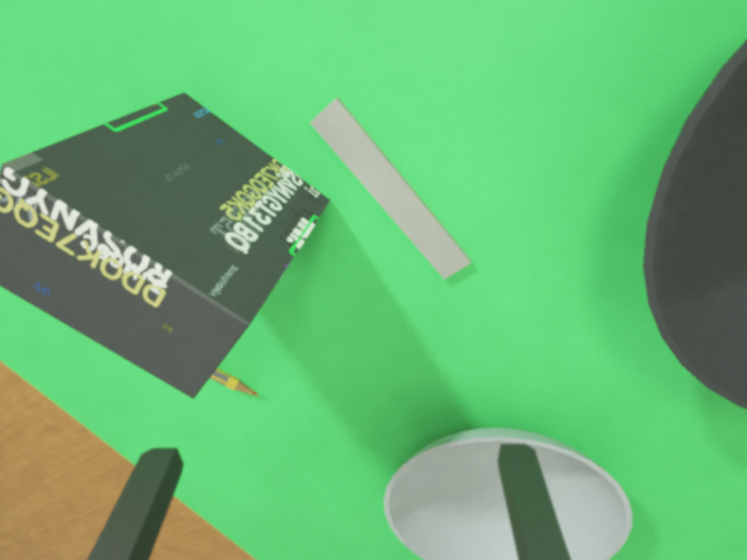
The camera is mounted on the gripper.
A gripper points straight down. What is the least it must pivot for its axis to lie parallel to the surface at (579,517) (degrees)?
48
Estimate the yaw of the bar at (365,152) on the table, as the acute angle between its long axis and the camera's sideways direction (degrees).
49
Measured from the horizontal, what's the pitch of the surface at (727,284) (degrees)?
44
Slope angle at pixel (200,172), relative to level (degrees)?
90
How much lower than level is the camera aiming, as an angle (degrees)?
57
